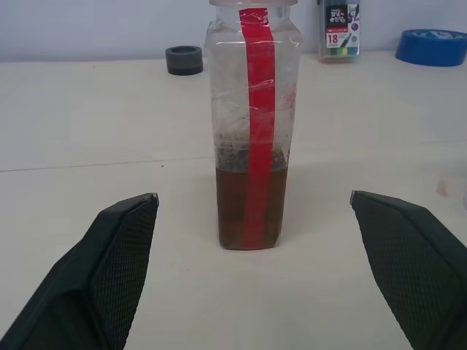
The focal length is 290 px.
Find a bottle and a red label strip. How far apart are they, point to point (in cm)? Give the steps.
Bottle: at (253, 41), depth ~ 13.6 cm
Red label strip: at (253, 18), depth ~ 13.6 cm
Gap across the image ~ 1.1 cm
Depth gap = 13.6 - 13.6 = 0.0 cm
Distance = sqrt(gap across the image**2 + depth gap**2) = sqrt(1.1**2 + 0.0**2) = 1.1 cm
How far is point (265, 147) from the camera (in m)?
0.16
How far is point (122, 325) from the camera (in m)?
0.07
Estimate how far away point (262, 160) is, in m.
0.17
